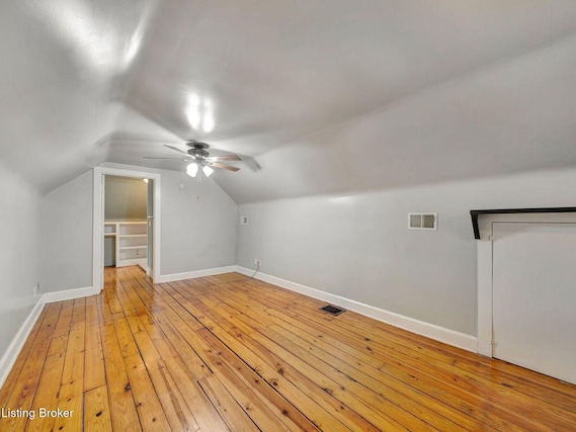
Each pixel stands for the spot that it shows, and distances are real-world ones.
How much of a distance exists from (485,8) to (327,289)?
3298 millimetres

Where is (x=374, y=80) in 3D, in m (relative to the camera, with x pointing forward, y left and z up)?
(1.64, -0.60, 0.95)

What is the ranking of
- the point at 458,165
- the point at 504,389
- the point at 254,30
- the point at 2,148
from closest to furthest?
the point at 254,30
the point at 2,148
the point at 504,389
the point at 458,165

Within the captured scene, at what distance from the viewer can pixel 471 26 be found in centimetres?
122

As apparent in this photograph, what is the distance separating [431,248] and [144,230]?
6837 mm

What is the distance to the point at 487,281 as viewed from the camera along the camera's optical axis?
224 cm

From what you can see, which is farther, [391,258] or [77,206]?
[77,206]

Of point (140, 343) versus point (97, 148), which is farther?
point (97, 148)

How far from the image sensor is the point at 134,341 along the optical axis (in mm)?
2411

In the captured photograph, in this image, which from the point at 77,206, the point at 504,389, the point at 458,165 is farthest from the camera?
the point at 77,206

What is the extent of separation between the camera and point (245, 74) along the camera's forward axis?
1615 millimetres

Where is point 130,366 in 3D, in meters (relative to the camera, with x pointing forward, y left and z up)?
(2.01, 1.37, -1.31)

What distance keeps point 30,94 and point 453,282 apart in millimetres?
3531

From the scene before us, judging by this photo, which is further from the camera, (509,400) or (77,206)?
(77,206)

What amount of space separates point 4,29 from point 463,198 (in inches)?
126

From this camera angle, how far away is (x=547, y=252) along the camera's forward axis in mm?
2015

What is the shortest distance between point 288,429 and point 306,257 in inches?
103

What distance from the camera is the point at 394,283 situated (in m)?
2.88

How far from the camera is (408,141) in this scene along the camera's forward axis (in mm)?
2244

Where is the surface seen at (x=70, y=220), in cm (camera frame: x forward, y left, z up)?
(364, 344, -6)

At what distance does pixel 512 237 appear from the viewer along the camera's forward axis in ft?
7.12

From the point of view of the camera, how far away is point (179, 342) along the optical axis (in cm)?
240

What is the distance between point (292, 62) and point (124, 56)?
97 cm
